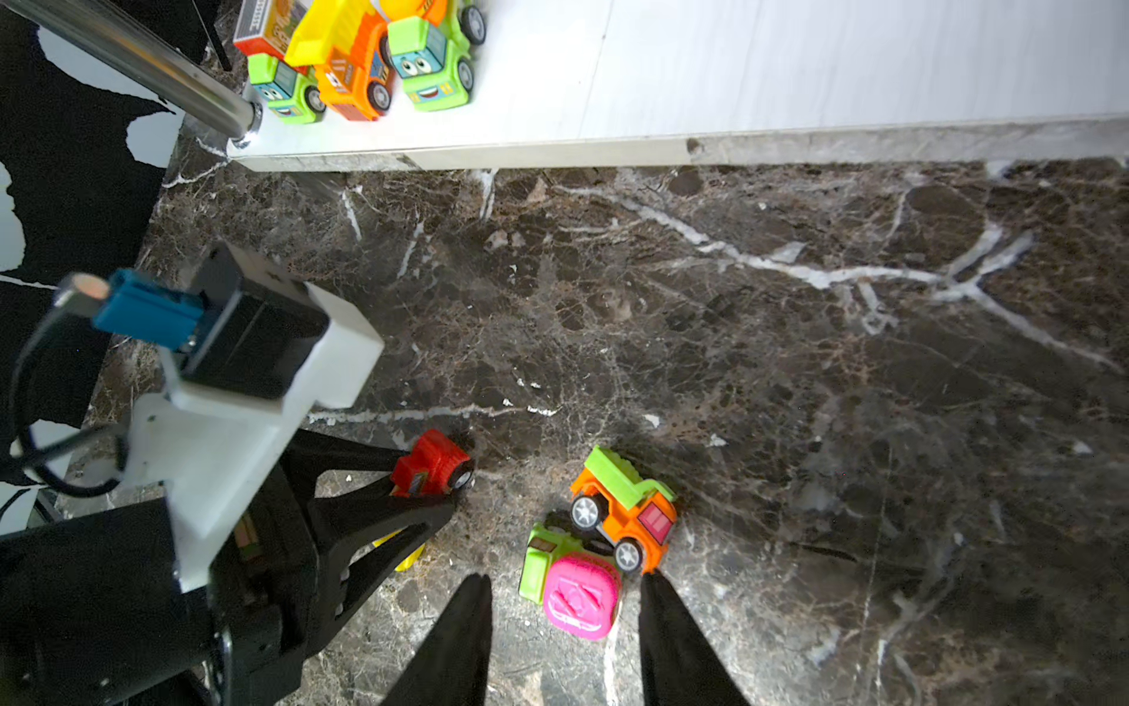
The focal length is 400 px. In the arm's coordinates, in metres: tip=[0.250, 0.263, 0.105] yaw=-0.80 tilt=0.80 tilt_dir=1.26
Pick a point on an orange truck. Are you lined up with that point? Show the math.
Orange truck: at (624, 514)
Where the gripper would land, going straight down: (635, 539)
Gap right in the image ≈ -0.005 m
Gap up in the image ≈ 0.008 m
Image right, in the arm's axes = (cos(yaw), sin(yaw)) = (cos(-0.80), sin(-0.80)) = (0.697, -0.717)
Image up, in the arm's axes = (-sin(yaw), cos(yaw)) = (0.717, 0.697)
Move = gap right * image right + gap up * image up = -0.005 * (0.697, -0.717) + 0.008 * (0.717, 0.697) = (0.002, 0.009) m
Goal = tip + move = (0.250, 0.263) + (0.002, 0.009) = (0.252, 0.272) m
Length of the move = sqrt(0.002^2 + 0.009^2) = 0.009 m
Lined up (within 0.02 m)? 0.009 < 0.02, so yes
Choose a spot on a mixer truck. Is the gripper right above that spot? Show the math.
Mixer truck: at (580, 596)
Where the gripper would land, going straight down: (635, 539)
Gap right in the image ≈ -0.020 m
Gap up in the image ≈ -0.021 m
Image right, in the arm's axes = (cos(yaw), sin(yaw)) = (cos(-0.80), sin(-0.80)) = (0.697, -0.717)
Image up, in the arm's axes = (-sin(yaw), cos(yaw)) = (0.717, 0.697)
Move = gap right * image right + gap up * image up = -0.020 * (0.697, -0.717) + (-0.021) * (0.717, 0.697) = (-0.029, 0.000) m
Goal = tip + move = (0.250, 0.263) + (-0.029, 0.000) = (0.221, 0.263) m
Length of the move = sqrt((-0.029)^2 + 0.000^2) = 0.029 m
Lined up (within 0.02 m)? 0.029 >= 0.02, so no
